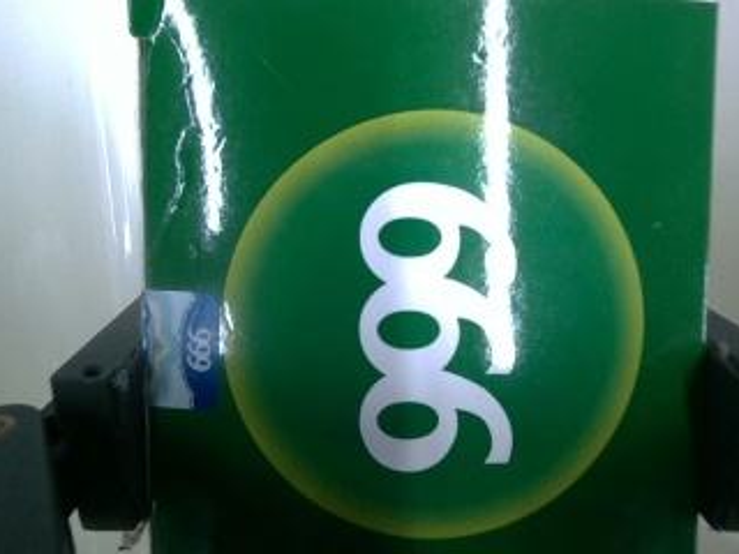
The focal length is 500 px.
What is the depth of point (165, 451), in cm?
7.2
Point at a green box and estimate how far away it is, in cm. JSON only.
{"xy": [428, 160], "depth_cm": 6.9}
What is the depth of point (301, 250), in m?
0.069
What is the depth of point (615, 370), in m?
0.072
